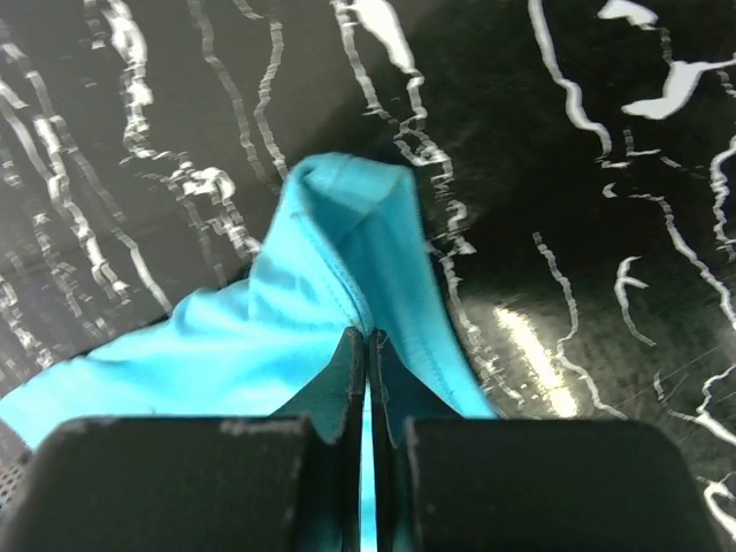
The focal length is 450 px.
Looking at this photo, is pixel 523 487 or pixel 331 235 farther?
pixel 331 235

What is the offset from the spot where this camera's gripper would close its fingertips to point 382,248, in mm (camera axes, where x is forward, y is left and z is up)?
(10, -5, 31)

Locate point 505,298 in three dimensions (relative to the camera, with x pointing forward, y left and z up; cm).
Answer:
(14.7, -4.3, -0.6)

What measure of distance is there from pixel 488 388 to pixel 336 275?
0.227ft

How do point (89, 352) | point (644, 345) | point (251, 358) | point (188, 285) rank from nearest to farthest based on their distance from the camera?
point (644, 345), point (251, 358), point (188, 285), point (89, 352)

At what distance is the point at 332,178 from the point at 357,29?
46 mm

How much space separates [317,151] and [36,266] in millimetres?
295

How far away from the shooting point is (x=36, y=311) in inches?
14.77

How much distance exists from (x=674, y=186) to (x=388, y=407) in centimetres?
9.0

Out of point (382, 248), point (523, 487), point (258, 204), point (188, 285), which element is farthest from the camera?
point (188, 285)

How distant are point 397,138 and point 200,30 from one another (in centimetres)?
9.0

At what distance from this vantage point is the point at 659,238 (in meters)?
0.117

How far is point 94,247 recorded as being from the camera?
0.277 m

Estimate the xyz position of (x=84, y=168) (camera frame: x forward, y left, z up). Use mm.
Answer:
(247, 160, 62)

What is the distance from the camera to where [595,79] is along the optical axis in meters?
0.110

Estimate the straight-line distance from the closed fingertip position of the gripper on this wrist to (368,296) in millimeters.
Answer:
21

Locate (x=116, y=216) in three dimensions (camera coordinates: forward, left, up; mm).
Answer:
(249, 143, 36)

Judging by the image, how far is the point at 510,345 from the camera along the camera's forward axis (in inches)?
6.02

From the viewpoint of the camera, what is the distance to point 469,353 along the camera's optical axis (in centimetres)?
16.3

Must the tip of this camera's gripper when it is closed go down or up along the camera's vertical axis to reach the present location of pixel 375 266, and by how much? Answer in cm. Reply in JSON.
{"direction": "up", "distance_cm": 2.5}

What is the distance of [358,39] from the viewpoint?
0.137 meters

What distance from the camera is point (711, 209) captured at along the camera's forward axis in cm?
10.9

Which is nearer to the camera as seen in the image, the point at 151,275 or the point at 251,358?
the point at 251,358

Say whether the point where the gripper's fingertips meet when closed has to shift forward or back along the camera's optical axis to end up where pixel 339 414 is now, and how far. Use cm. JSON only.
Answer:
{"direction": "back", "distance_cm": 7.0}

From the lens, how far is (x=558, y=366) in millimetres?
147

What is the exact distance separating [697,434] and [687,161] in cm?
8.1
